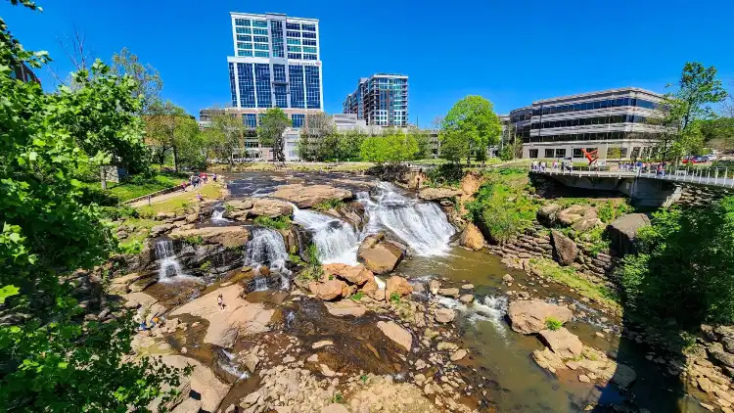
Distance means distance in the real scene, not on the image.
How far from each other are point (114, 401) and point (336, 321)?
13.2 meters

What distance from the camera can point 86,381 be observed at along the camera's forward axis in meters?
4.84

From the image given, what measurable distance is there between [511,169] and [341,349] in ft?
120

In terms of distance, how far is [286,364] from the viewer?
14.5 meters

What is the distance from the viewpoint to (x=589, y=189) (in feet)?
112

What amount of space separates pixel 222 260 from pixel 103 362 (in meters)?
18.9

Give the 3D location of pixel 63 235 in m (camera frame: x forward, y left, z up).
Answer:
(5.00, 4.78, -0.45)

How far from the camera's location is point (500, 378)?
1441 centimetres

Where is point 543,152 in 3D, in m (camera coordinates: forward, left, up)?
(76.81, -42.64, 13.11)

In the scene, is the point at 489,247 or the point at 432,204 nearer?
the point at 489,247

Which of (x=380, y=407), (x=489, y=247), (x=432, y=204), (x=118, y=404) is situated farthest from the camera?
(x=432, y=204)

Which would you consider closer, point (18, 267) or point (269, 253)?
point (18, 267)

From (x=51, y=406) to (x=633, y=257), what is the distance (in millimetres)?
28187

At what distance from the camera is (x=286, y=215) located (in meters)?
29.0

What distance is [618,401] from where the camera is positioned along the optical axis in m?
13.1

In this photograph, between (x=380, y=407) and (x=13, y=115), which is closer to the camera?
(x=13, y=115)

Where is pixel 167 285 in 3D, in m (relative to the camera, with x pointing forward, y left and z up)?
(20.84, 13.05, -5.16)

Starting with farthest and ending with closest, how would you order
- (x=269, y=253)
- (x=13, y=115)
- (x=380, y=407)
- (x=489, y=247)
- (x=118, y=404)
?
(x=489, y=247), (x=269, y=253), (x=380, y=407), (x=118, y=404), (x=13, y=115)

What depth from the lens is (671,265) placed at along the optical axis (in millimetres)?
17344

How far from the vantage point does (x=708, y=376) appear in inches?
550

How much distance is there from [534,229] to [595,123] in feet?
162

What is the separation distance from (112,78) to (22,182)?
3.81m

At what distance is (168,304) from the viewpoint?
62.8 ft
